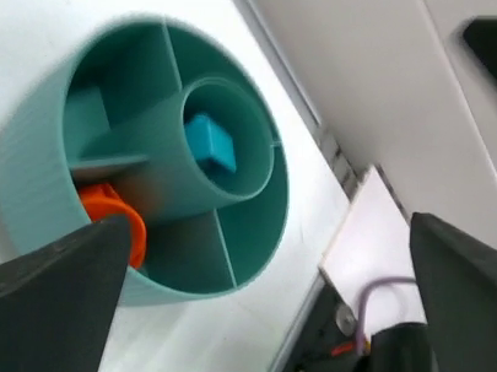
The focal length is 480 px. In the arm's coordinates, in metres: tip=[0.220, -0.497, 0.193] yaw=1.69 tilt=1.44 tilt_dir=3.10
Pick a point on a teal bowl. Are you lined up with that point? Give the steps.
Teal bowl: at (106, 114)
Where the gripper would land if lowered straight down: (19, 304)
Gap right in the picture ≈ 0.011 m
Gap up in the picture ≈ 0.112 m
Picture right, in the arm's axes = (cos(yaw), sin(yaw)) = (cos(1.69), sin(1.69)) = (-0.119, 0.993)
Picture up, in the arm's axes = (-sin(yaw), cos(yaw)) = (-0.993, -0.119)
Move = gap right × picture right + gap up × picture up = 0.011 × (-0.119, 0.993) + 0.112 × (-0.993, -0.119) = (-0.113, -0.002) m
Target = tip + move = (0.220, -0.497) + (-0.113, -0.002) = (0.107, -0.499) m
Distance to move = √((-0.113)² + (-0.002)²) = 0.113 m
Lined up (within 0.02 m)? 0.113 ≥ 0.02, so no
